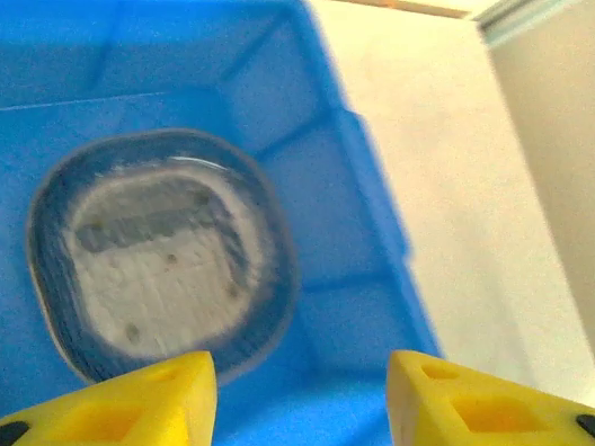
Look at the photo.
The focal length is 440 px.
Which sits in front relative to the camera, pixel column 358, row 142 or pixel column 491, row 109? pixel column 358, row 142
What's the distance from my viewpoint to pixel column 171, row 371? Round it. around 8 cm
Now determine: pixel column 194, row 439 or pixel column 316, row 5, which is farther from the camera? pixel column 316, row 5
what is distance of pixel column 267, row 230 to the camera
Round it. around 27 cm
